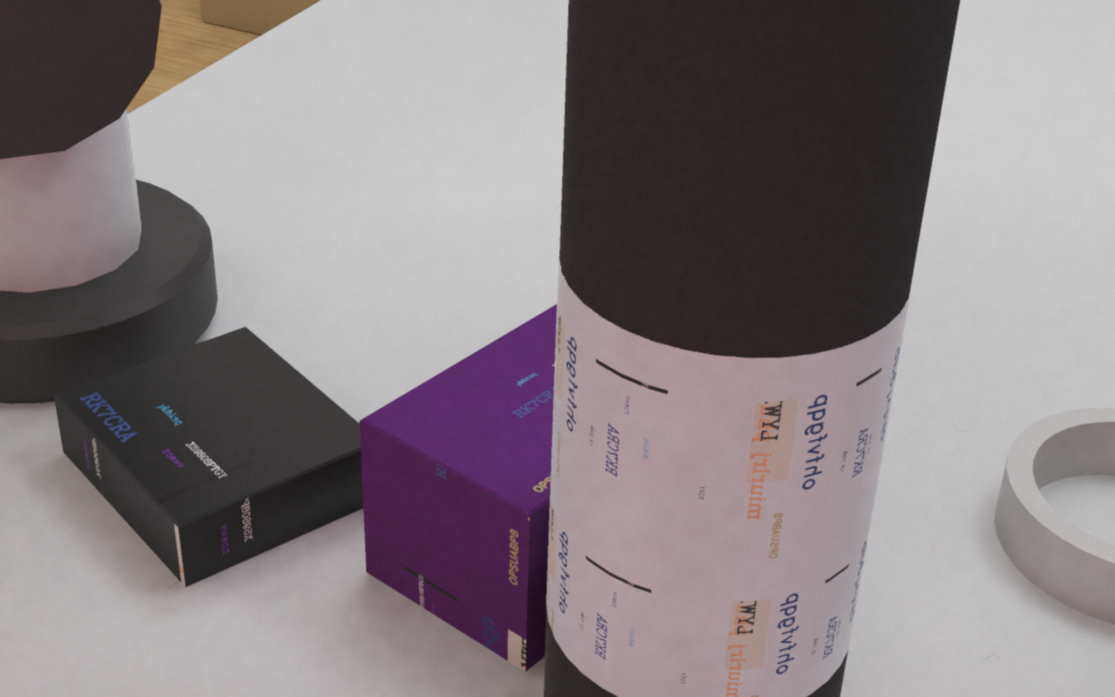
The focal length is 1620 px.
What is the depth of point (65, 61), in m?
0.556
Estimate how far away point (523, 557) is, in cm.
47.7
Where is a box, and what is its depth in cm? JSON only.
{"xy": [214, 452], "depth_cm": 54.8}
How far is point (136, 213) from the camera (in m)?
0.644
